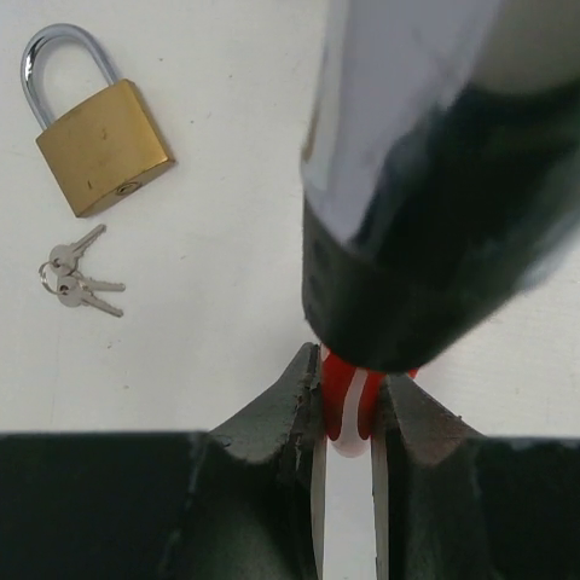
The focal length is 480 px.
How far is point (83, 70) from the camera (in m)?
0.27
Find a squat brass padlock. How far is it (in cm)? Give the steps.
Location: (104, 150)
Edge pixels: (41, 31), (128, 194)
Size in the image = √((128 − 41)² + (194 − 31)²) = 185 px
True size ≈ 10.5 cm
Depth = focal length × true size / size in the image = 480 × 10.5 / 185 = 27.2 cm
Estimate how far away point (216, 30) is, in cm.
25.6
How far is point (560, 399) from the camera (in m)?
0.26
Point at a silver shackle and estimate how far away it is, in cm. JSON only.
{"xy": [51, 33], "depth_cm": 26.6}
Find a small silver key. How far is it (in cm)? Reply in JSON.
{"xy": [67, 254], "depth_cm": 28.5}
